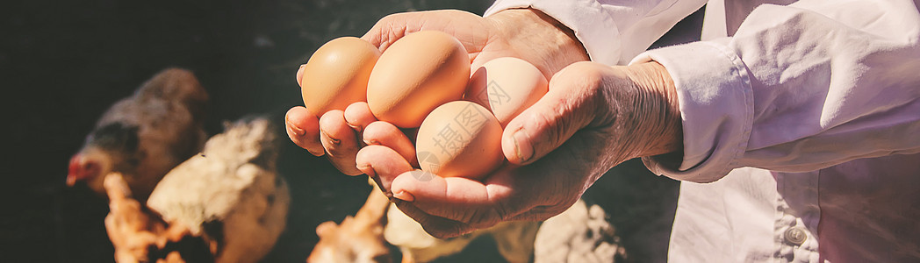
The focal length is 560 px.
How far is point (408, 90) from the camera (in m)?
0.28
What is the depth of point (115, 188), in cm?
39.4
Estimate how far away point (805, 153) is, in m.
0.26
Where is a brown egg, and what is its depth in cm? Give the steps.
Location: (417, 77)
Opposite edges: (371, 112), (461, 44)
Apparent size = √((461 - 371)² + (112 - 44)²) = 113 px
Real size ≈ 5.6 cm
Distance = focal length × real size / apparent size = 560 × 5.6 / 113 = 27.8 cm
